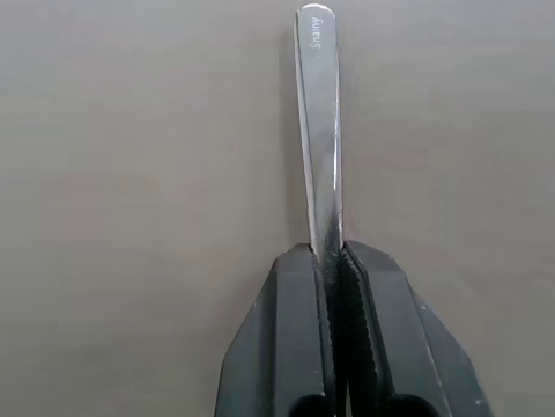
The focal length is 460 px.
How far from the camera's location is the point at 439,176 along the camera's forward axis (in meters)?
0.111

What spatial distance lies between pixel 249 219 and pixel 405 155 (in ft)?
0.136

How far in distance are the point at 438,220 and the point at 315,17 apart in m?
0.063

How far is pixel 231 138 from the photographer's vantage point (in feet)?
0.387

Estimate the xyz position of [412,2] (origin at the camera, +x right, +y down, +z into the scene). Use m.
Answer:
(0.039, -0.059, 0.133)

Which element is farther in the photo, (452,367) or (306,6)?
(306,6)

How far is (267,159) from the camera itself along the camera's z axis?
11.5 centimetres

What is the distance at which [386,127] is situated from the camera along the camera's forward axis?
117 mm

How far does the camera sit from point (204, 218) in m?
0.109

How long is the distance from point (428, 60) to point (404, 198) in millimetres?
43

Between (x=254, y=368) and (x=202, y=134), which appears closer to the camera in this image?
(x=254, y=368)

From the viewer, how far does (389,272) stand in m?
0.076

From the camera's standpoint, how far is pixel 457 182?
110mm

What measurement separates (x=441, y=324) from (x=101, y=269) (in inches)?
2.91

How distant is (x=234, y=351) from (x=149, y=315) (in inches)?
1.55

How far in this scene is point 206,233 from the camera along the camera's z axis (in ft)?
0.354

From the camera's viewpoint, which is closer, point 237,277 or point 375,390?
point 375,390

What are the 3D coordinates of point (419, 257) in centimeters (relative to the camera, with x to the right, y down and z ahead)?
(3.2, 1.1, 10.3)

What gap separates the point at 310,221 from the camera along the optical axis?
0.102 meters

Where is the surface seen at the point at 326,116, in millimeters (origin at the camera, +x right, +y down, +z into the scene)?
(12, -22, 113)

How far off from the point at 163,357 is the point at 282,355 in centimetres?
4.3
